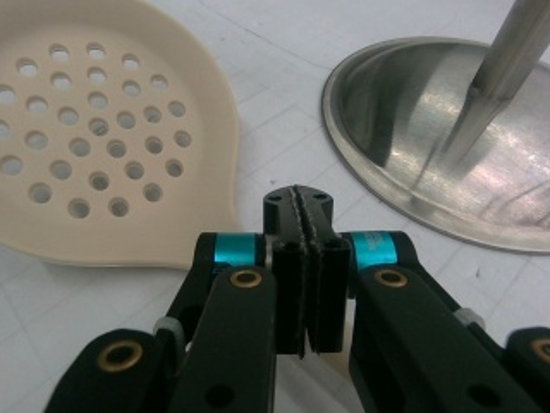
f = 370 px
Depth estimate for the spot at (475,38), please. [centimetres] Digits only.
23.1
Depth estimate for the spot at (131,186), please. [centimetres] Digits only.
13.3
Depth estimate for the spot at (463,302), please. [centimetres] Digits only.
12.7
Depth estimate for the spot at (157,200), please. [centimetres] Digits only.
13.9
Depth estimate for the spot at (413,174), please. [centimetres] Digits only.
15.4
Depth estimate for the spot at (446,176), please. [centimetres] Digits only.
15.3
